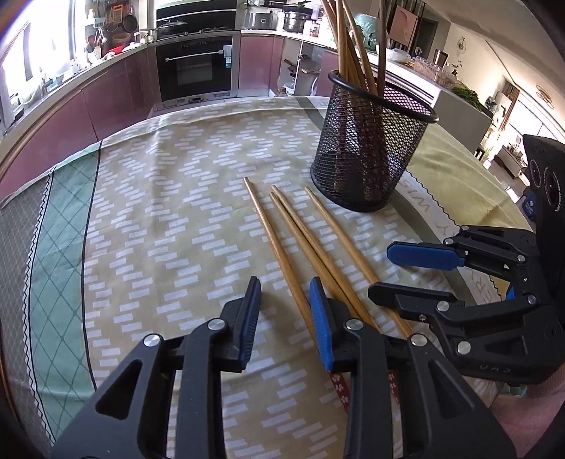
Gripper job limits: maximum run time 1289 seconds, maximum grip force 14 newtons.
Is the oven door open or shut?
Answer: The oven door is shut.
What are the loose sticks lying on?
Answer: The loose sticks are lying on a patterned tablecloth.
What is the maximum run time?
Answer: The maximum run time is 1289 seconds.
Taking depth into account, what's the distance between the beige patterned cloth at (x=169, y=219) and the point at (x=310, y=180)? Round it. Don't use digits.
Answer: twelve centimetres
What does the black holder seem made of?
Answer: Metal mesh
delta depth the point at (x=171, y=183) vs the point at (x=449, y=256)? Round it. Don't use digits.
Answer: five centimetres
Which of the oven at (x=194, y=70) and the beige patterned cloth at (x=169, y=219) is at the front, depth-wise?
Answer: the beige patterned cloth
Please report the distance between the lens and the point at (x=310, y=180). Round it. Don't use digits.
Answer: nineteen centimetres
